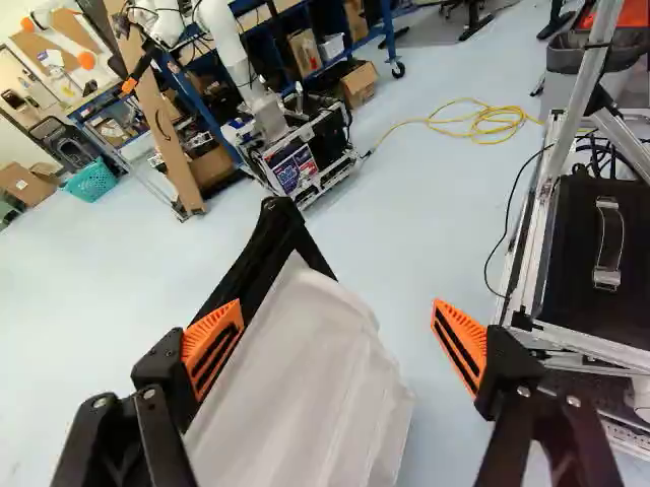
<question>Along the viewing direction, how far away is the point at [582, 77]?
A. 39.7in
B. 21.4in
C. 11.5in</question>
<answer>C</answer>
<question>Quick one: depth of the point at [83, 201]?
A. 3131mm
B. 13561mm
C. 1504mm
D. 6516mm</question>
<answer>A</answer>
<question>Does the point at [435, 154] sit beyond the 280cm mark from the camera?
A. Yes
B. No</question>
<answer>B</answer>
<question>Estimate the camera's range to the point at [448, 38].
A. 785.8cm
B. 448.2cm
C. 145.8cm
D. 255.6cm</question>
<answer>D</answer>
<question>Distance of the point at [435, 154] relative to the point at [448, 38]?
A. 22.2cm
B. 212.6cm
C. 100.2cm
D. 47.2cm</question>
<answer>B</answer>
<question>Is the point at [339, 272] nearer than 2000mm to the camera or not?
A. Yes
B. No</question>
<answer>A</answer>
